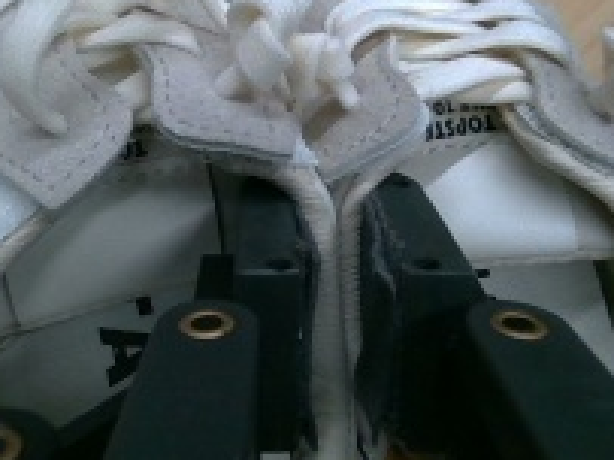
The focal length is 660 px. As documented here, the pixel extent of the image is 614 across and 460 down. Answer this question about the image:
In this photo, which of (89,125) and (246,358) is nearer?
(246,358)

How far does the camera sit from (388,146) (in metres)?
0.095

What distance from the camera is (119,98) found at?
0.091 m

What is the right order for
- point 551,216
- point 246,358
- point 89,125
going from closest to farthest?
1. point 246,358
2. point 89,125
3. point 551,216

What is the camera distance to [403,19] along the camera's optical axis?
10.7 centimetres

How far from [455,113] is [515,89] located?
10mm

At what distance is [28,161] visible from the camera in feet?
0.276

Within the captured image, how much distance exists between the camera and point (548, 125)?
102 millimetres

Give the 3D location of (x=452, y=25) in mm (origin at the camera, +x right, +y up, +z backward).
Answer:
(24, 34, -110)

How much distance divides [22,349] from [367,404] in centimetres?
5.0

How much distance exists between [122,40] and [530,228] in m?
0.069

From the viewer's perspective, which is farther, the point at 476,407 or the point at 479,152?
the point at 479,152

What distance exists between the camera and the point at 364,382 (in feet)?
0.301

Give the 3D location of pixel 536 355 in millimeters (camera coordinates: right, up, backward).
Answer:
(23, -12, -68)

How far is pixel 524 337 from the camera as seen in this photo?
0.072 metres

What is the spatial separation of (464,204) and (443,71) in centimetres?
2.2

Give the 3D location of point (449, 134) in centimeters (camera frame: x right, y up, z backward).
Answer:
(2.3, 1.6, -10.9)

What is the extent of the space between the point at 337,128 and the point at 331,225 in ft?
0.048

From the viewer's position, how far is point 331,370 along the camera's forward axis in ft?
0.306

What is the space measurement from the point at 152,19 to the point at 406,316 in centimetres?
5.6

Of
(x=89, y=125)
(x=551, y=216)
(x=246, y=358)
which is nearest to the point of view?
(x=246, y=358)

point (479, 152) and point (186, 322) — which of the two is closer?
point (186, 322)

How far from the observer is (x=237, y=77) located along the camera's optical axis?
0.094 meters
